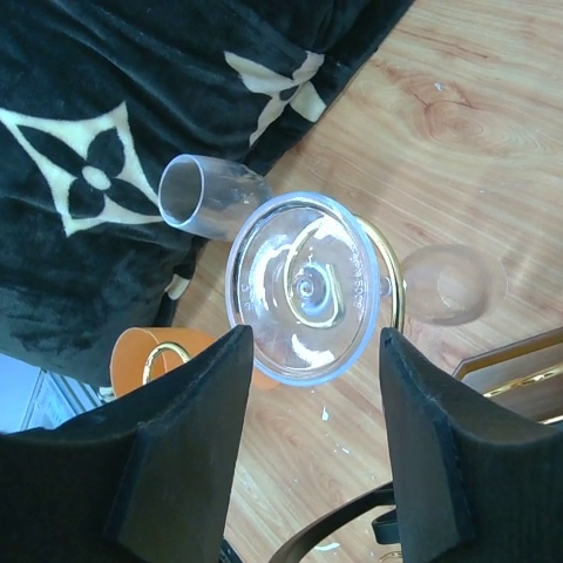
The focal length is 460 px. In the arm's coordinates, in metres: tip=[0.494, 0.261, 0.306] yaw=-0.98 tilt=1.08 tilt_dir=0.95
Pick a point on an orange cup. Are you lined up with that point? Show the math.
Orange cup: pixel (133, 348)
Going straight down, the gripper lands at: (335, 337)
Offset right in the image ≈ -0.310 m
Offset up in the image ≈ -0.017 m
Image right, in the arm's axes = (cos(yaw), sin(yaw)) = (cos(-0.98), sin(-0.98)) = (0.557, -0.830)
Image up, in the arm's axes = (-sin(yaw), cos(yaw)) = (0.830, 0.557)
Move = offset right · image right + offset up · image up = -0.310 · (0.557, -0.830) + (-0.017) · (0.830, 0.557) = (-0.187, 0.248) m
Goal = tip + move = (0.494, 0.261) + (-0.187, 0.248) = (0.307, 0.509) m
Distance to move = √((-0.187)² + 0.248²) = 0.311 m
Lined up (within 0.02 m)? 0.311 ≥ 0.02, so no
